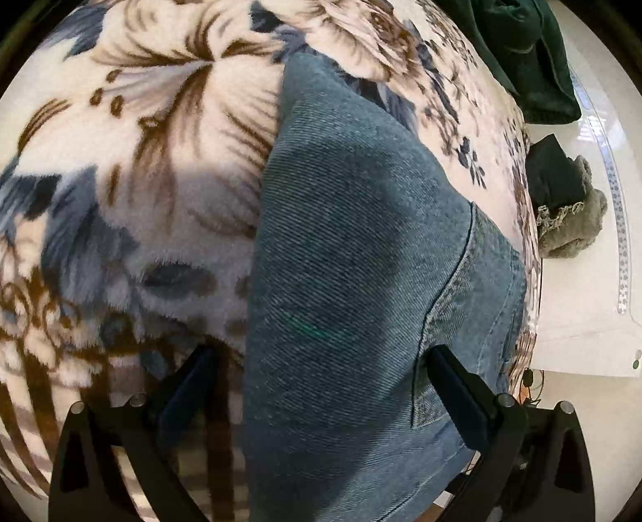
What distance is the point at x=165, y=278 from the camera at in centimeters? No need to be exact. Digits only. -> 9
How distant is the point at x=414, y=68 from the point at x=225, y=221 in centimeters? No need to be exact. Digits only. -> 24
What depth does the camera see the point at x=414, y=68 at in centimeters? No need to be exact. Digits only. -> 19
